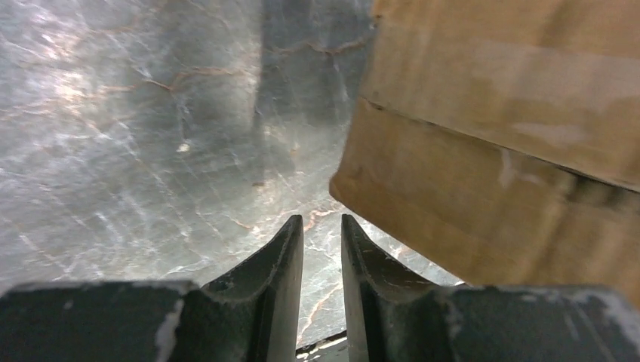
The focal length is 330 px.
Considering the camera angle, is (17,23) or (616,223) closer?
(616,223)

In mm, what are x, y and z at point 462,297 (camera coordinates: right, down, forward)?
(14, 12, 34)

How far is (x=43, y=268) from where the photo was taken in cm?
13.7

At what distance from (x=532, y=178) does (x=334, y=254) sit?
0.479 feet

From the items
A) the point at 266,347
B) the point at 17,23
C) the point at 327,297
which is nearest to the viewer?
the point at 266,347

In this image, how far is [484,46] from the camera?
0.087 metres

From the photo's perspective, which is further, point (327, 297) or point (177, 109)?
point (327, 297)

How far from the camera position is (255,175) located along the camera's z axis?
0.163 meters

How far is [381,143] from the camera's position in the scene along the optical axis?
114 mm

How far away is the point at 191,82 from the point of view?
0.438 ft

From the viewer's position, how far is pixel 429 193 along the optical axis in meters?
0.102

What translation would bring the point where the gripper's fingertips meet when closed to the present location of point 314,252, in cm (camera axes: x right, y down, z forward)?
(-0.5, 2.5, 5.3)

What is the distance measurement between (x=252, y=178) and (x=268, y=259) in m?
0.077

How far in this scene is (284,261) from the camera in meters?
0.092

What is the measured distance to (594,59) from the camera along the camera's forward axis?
7.2 cm

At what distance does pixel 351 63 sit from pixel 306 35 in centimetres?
2.7

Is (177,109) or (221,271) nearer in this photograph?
(177,109)

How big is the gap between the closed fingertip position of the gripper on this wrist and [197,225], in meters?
0.062

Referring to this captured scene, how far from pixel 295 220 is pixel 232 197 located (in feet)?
0.145

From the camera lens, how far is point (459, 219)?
0.096 m

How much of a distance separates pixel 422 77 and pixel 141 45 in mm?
102

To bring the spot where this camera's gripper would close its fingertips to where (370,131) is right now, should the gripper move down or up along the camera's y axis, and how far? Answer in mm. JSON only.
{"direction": "up", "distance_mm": 37}

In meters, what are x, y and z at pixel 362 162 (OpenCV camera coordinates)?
(0.014, -0.007, 0.121)

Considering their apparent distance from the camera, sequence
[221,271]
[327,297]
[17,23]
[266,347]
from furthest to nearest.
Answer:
1. [327,297]
2. [221,271]
3. [17,23]
4. [266,347]

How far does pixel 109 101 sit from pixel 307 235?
0.390 feet

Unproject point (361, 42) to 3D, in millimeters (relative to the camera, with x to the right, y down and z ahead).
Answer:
(18, -69, 160)

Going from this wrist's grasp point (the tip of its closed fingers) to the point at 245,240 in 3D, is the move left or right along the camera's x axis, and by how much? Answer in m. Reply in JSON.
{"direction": "left", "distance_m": 0.041}
